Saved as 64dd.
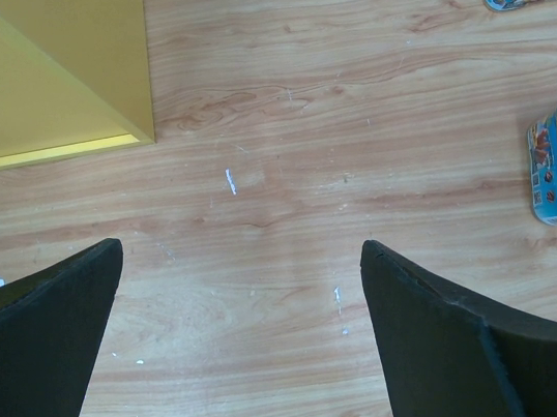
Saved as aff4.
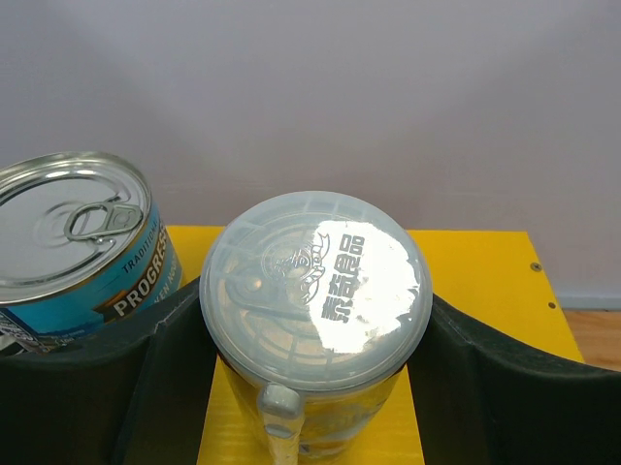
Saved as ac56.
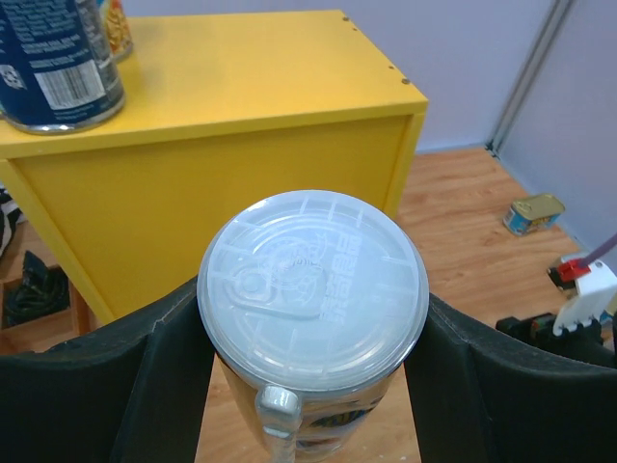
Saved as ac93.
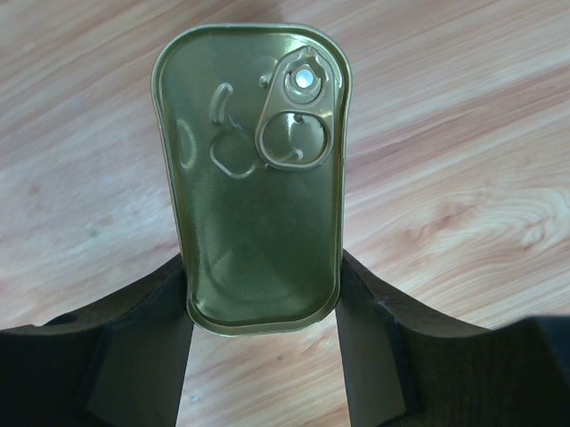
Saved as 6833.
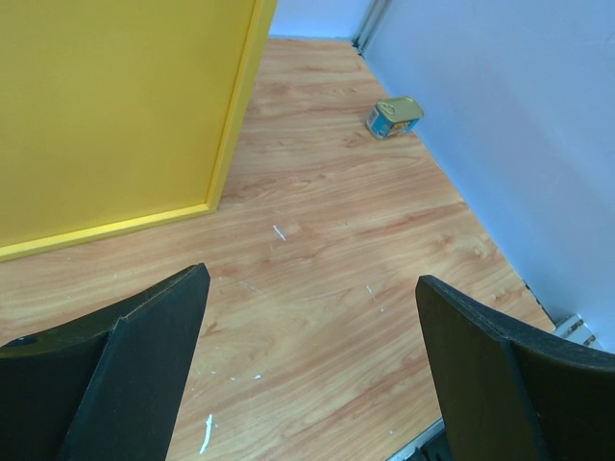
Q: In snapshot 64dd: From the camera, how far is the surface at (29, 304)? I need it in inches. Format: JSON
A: {"answer_in": 3.5}
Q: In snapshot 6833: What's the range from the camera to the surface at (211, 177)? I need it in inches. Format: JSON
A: {"answer_in": 16.8}
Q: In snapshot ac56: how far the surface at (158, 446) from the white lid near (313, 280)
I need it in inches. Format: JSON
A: {"answer_in": 2.1}
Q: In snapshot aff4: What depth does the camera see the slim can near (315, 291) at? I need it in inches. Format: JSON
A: {"answer_in": 4.0}
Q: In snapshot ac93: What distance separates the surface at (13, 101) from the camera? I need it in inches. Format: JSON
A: {"answer_in": 5.3}
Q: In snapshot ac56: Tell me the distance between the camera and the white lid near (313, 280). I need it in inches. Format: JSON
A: {"answer_in": 4.1}
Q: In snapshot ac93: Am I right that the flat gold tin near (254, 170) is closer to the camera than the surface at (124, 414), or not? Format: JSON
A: {"answer": false}
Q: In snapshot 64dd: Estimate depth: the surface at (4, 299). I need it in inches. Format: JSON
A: {"answer_in": 3.4}
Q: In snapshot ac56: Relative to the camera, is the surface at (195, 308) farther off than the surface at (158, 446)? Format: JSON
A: {"answer": true}
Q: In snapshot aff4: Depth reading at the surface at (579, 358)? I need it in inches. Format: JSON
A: {"answer_in": 9.4}
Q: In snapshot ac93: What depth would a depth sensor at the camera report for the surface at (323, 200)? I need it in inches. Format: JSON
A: {"answer_in": 4.4}
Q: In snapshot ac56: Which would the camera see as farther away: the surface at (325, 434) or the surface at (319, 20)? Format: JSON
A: {"answer": "surface at (319, 20)"}
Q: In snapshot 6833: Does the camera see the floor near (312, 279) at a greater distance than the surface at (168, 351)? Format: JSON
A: {"answer": true}
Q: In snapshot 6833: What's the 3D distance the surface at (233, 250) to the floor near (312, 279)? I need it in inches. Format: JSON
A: {"answer_in": 4.2}
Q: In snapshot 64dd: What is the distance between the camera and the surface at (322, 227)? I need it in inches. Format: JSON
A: {"answer_in": 14.7}
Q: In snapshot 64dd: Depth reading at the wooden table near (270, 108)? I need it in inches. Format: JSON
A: {"answer_in": 15.4}
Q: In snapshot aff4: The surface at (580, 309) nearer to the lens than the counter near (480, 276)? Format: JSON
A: {"answer": false}
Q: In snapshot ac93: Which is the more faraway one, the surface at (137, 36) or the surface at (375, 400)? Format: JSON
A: {"answer": "surface at (137, 36)"}
